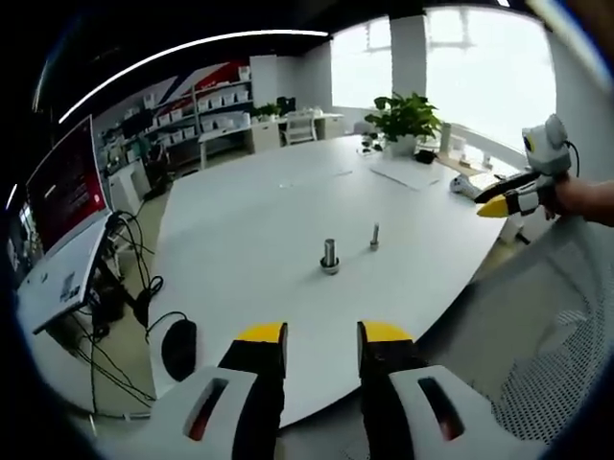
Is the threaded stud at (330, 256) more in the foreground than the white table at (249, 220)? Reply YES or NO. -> YES
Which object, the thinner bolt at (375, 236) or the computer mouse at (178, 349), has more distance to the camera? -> Farther: the thinner bolt
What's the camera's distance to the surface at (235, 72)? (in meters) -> It's roughly 3.458m from the lens.
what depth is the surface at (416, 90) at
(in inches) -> It's about 77.1in away.
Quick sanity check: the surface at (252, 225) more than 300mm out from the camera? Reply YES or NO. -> YES
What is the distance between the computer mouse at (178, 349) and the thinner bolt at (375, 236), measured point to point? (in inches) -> approx 16.6in
